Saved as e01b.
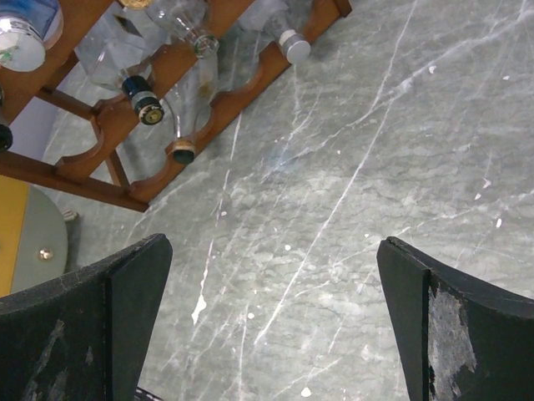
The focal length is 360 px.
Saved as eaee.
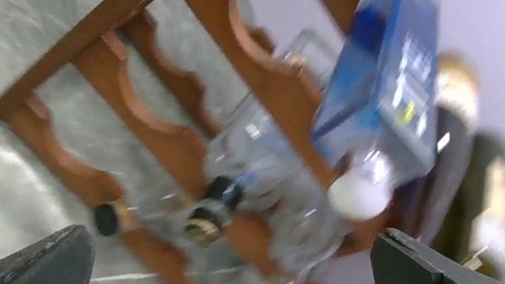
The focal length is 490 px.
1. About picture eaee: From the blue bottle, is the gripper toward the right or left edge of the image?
left
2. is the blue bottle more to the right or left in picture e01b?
left
